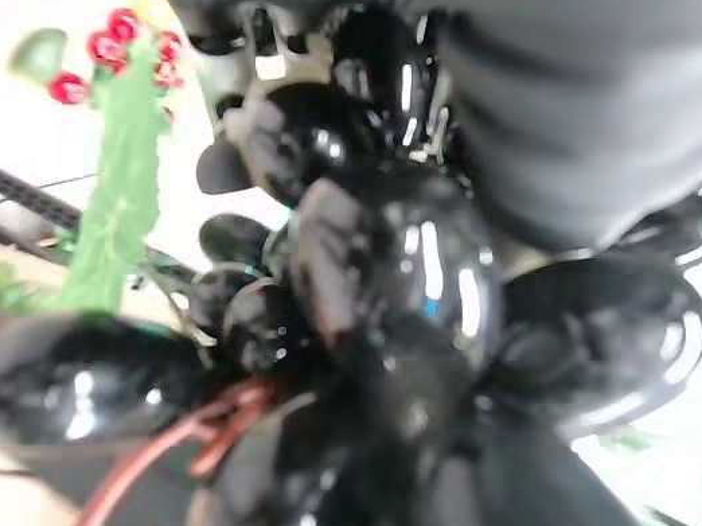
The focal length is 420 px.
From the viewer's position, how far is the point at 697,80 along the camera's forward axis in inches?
1.71

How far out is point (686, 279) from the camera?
67 mm

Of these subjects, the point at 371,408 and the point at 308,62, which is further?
the point at 308,62

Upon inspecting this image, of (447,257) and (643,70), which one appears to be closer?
(643,70)

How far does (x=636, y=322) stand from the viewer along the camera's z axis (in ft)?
0.203

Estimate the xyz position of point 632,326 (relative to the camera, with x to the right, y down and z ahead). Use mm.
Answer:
(43, 10, 62)

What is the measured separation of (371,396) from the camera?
2.46 inches

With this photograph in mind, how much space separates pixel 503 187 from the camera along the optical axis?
0.214ft

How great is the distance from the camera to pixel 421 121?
8.5 centimetres

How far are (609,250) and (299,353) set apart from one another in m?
0.060

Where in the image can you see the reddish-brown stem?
(135, 464)

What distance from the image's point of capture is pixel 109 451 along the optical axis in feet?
0.237

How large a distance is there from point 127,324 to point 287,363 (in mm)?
30

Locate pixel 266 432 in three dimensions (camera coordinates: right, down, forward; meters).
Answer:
(-0.012, 0.025, 0.062)

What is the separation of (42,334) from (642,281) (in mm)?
97

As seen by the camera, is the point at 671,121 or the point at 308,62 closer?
the point at 671,121

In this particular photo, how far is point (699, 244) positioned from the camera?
3.57 inches

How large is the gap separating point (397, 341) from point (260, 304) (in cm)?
3.0
